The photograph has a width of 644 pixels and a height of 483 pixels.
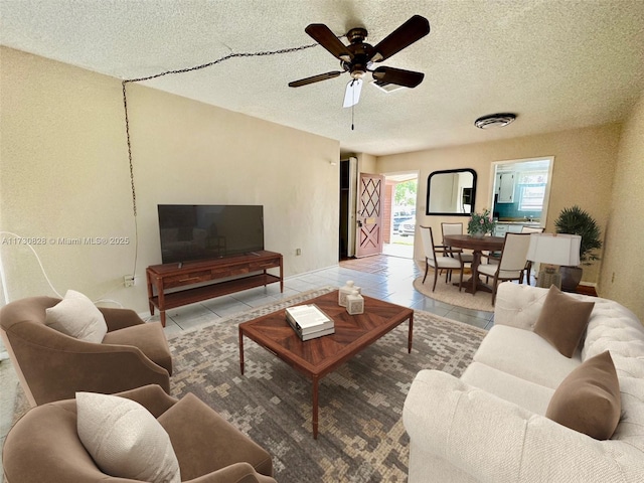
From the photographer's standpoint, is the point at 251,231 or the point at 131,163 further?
the point at 251,231

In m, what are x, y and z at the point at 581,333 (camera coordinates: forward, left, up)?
(1.63, -1.59, -0.56)

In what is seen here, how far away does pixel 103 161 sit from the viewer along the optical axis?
2812mm

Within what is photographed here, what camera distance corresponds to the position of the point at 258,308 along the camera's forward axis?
3.41m

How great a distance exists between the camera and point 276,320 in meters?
2.14

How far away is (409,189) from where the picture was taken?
11977mm

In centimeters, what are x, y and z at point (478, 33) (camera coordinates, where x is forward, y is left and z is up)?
(204, -120, 159)

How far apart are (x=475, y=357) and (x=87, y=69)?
14.0ft

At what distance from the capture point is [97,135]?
2756mm

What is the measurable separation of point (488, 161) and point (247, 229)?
499cm

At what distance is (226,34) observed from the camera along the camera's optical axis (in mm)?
2098

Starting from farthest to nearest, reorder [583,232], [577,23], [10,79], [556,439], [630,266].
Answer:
1. [583,232]
2. [630,266]
3. [10,79]
4. [577,23]
5. [556,439]

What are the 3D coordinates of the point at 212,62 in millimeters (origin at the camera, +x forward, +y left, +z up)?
(2520, 1036, 1694)

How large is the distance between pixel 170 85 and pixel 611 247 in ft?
20.4

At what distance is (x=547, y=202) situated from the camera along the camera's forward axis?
482cm

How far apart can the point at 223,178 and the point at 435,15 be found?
3.00 metres

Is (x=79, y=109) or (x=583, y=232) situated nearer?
(x=79, y=109)

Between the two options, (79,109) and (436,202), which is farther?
(436,202)

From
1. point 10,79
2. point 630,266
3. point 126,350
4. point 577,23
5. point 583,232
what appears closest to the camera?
point 126,350

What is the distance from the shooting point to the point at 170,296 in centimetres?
318

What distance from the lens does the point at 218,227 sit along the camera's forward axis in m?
3.50

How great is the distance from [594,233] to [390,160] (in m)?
4.28

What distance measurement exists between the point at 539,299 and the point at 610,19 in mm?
2010
